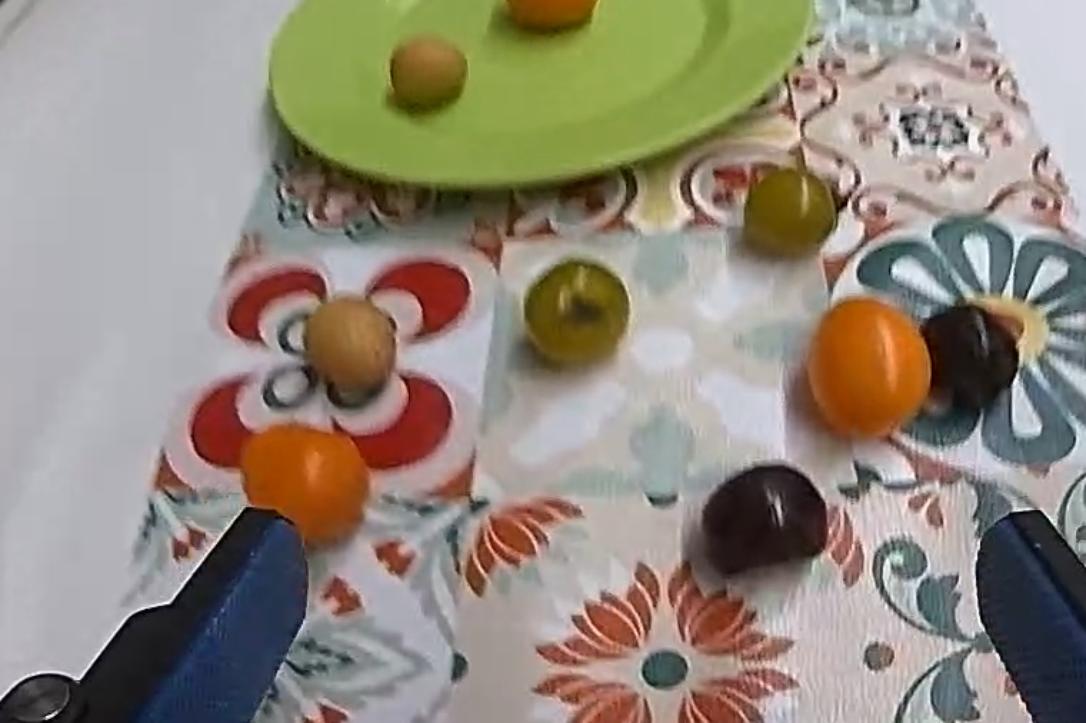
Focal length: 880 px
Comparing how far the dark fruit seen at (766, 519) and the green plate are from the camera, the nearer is the dark fruit.
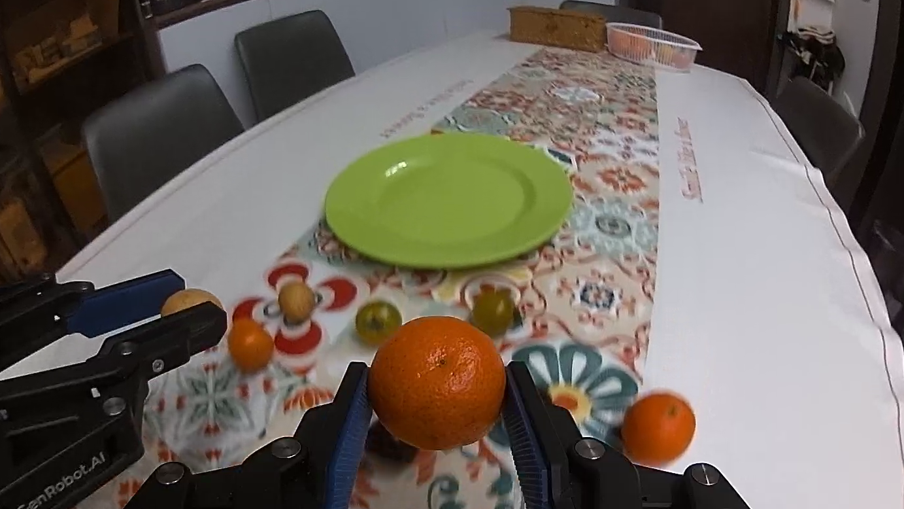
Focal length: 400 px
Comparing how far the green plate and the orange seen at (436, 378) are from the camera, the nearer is the orange.
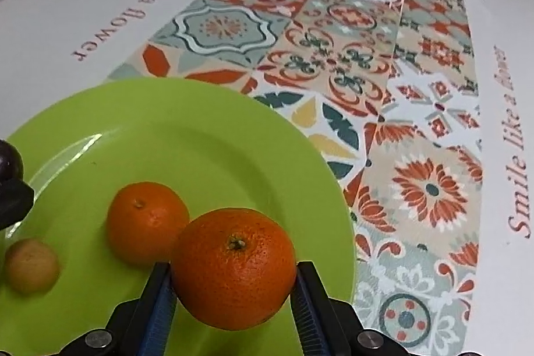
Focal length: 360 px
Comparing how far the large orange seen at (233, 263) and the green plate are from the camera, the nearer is the large orange.
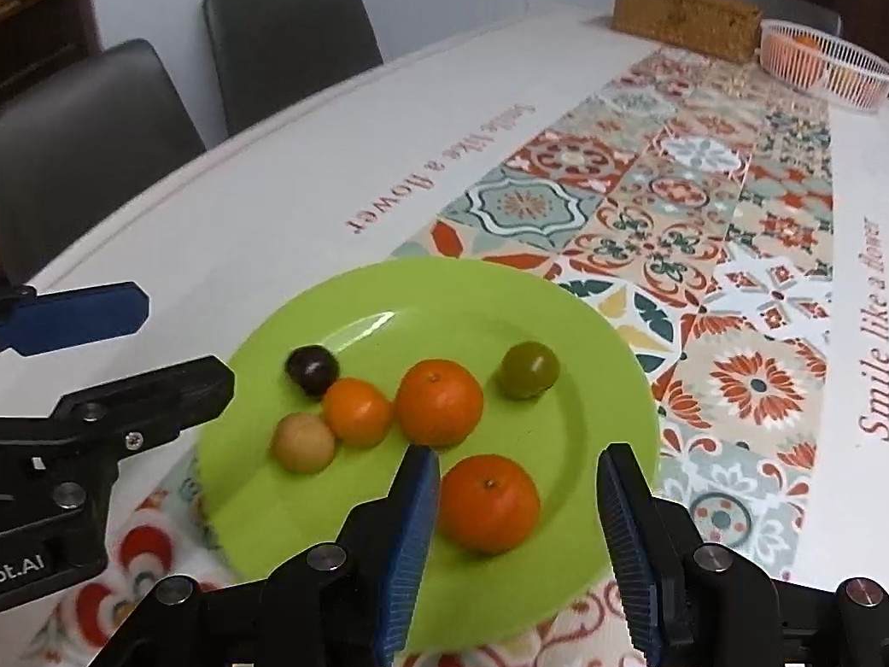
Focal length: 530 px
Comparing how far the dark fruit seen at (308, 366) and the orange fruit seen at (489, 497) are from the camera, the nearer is the orange fruit.
